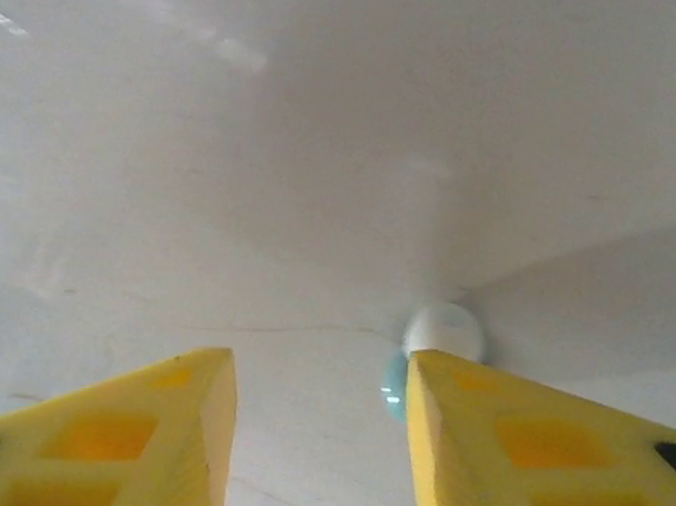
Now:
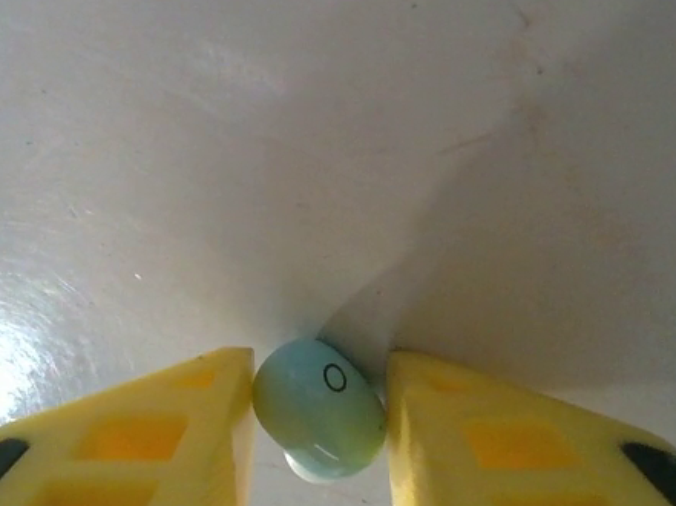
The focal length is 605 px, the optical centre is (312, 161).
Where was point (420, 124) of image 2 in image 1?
out of view
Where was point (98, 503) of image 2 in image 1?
on the gripper
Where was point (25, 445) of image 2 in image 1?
on the gripper
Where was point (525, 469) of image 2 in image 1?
on the gripper
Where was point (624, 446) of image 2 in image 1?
on the gripper
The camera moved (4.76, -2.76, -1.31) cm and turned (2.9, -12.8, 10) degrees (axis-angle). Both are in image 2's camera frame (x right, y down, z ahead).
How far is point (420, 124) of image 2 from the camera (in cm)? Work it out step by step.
Match in image 1: out of view, so can't triangulate
Depth: about 6.8 cm
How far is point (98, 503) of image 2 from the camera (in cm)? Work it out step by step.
Match in image 1: it moves with the camera, so can't triangulate
Depth: about 5.9 cm
